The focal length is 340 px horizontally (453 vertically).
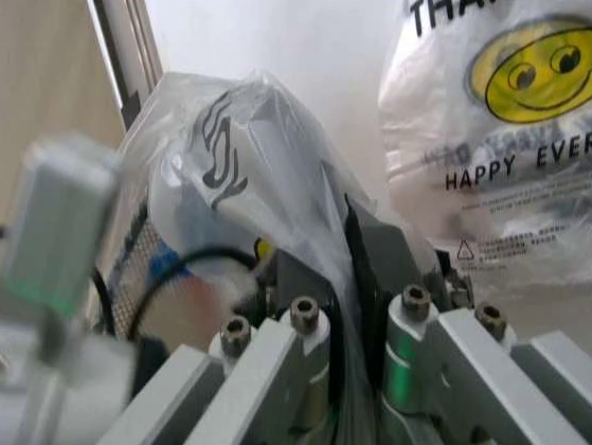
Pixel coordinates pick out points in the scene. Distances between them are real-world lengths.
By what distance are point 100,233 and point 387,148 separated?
37.1cm

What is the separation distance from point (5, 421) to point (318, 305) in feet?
0.383

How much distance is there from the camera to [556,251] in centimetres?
34.5

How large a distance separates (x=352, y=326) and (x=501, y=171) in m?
0.327

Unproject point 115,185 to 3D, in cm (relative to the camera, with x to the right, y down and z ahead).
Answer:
(-6.6, -1.0, 12.5)

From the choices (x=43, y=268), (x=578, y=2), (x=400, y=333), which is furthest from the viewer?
(x=578, y=2)

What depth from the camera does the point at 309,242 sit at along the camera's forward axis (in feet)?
0.358

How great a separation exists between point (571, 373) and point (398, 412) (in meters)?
0.040

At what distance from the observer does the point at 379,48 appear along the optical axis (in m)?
0.466

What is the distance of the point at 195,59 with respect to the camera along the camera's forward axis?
0.770 meters

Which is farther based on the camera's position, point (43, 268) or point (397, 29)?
point (397, 29)

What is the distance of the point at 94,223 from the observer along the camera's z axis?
12.3 cm

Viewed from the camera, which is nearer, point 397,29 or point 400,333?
point 400,333

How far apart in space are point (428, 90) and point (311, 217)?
1.052 ft

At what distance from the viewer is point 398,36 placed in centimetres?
40.5

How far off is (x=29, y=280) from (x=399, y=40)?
15.59 inches

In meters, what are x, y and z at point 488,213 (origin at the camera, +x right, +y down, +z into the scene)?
(0.205, -0.007, 0.367)

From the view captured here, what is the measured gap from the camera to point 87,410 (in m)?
0.134

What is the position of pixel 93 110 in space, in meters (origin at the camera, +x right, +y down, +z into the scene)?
(-1.159, -0.481, 1.954)

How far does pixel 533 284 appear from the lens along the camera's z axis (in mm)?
360

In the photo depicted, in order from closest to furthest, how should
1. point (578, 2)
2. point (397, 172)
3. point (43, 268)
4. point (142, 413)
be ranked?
point (142, 413) < point (43, 268) < point (578, 2) < point (397, 172)

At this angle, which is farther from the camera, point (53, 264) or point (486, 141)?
point (486, 141)

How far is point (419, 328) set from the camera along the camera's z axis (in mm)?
85
